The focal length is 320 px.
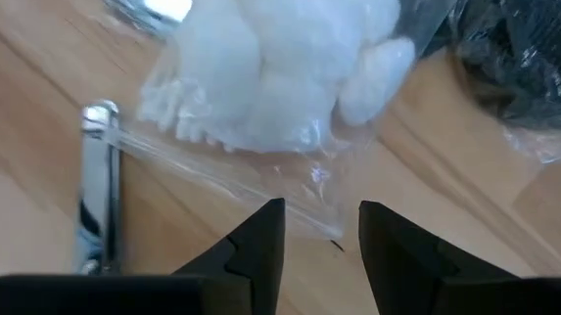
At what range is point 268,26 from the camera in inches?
4.08

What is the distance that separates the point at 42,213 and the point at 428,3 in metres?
0.17

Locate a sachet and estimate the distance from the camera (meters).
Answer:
(272, 67), 0.107 meters

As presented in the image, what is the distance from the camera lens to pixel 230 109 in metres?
0.11

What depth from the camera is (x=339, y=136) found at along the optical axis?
0.14m

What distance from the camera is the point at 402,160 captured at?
0.14 meters

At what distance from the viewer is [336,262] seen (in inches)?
5.31

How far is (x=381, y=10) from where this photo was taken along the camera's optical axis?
108mm

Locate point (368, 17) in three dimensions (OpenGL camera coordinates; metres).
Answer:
(0.030, 0.048, -0.107)

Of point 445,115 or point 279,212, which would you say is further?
point 445,115

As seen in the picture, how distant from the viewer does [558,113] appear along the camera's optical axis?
130mm

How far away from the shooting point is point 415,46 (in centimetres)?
11.6

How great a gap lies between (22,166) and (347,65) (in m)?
0.14

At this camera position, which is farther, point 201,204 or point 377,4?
point 201,204

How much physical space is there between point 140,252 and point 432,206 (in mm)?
125

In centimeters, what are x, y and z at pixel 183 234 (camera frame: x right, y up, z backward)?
(-4.0, -3.2, -13.3)

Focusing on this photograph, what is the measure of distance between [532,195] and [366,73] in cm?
9.8
